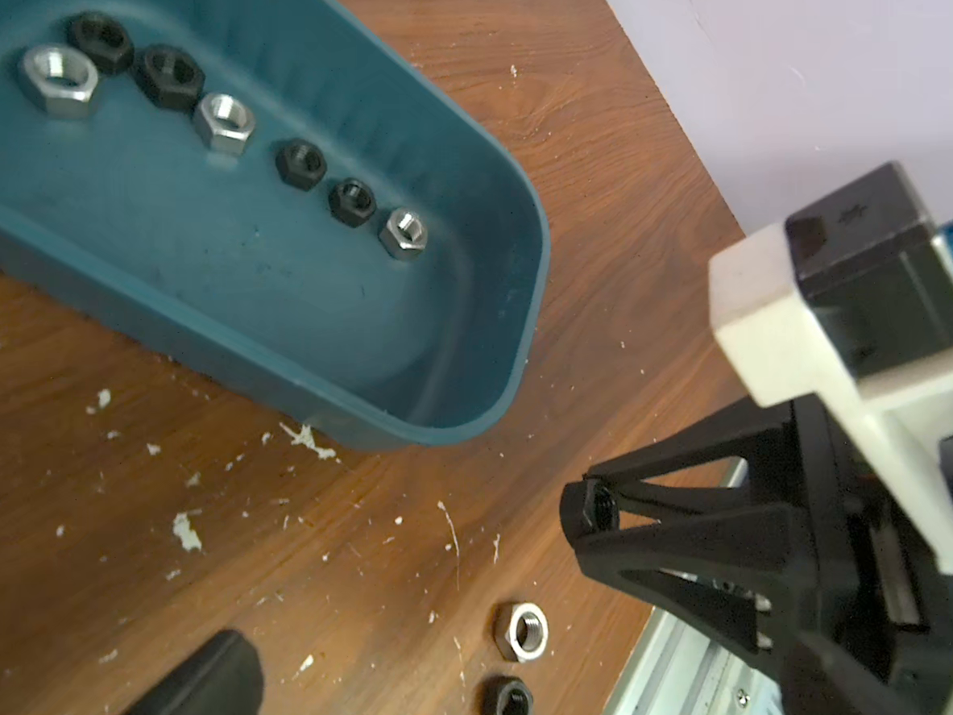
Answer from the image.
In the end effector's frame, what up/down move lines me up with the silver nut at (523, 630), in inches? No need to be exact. 6 in down.
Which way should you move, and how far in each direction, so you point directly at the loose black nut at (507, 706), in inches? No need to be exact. 0 in to the left / 7 in down.
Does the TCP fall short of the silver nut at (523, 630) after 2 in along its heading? Yes.
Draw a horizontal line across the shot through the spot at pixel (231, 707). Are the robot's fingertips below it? No.
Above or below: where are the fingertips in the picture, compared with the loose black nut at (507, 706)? Above.
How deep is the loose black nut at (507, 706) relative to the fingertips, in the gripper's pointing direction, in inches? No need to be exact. 4 in.
